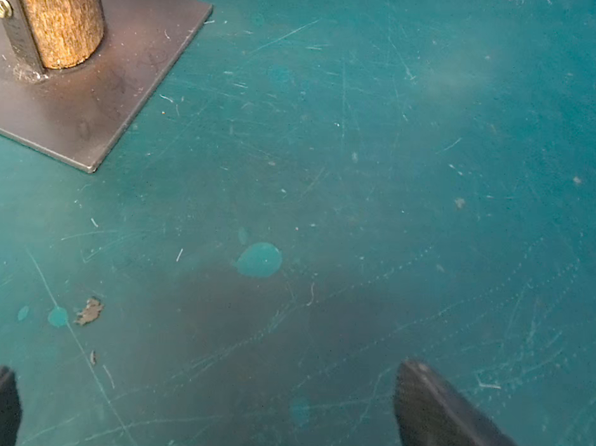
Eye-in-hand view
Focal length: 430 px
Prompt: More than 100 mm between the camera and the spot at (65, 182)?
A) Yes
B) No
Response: A

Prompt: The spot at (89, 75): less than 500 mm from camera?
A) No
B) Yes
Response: B

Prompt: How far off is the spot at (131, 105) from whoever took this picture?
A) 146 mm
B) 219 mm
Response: B

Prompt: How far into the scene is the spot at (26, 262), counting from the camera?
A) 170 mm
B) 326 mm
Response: A

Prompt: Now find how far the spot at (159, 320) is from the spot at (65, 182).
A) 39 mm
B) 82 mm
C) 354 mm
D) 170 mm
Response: B

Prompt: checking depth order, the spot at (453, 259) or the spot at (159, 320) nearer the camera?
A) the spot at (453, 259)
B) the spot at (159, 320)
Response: B

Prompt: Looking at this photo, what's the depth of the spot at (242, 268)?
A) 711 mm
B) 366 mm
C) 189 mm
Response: C

